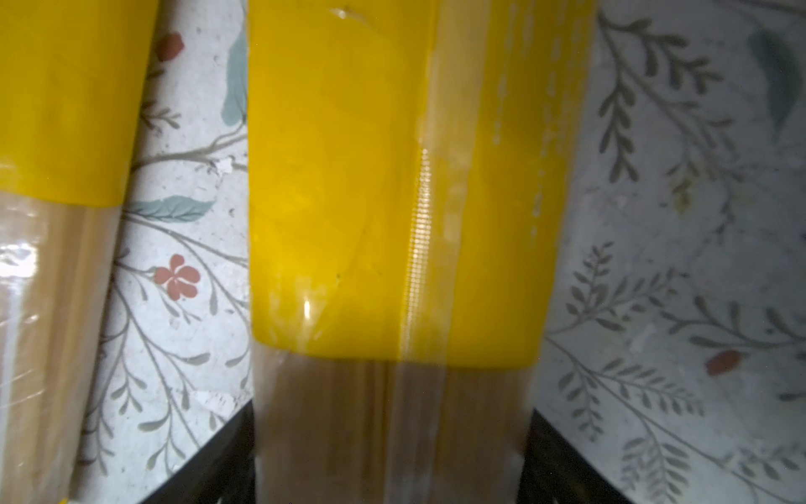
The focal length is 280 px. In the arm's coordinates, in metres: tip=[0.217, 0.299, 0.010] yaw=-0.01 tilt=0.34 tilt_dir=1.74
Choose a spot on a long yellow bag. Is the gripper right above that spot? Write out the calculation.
Long yellow bag: at (74, 48)
Spot straight below the gripper: (392, 403)
Error right in the image: about -0.075 m
Error up in the image: about 0.098 m
Image right, in the arm's axes = (cos(yaw), sin(yaw)) = (cos(-0.01), sin(-0.01)) = (1.000, -0.010)
Image up, in the arm's axes = (-sin(yaw), cos(yaw)) = (0.010, 1.000)
Move = error right * image right + error up * image up = -0.075 * (1.000, -0.010) + 0.098 * (0.010, 1.000) = (-0.074, 0.099) m
Target = tip + move = (0.217, 0.299) + (-0.074, 0.099) = (0.143, 0.398) m
Length of the move = sqrt((-0.074)^2 + 0.099^2) = 0.124 m
Lined up (within 0.02 m)? 0.124 >= 0.02, so no
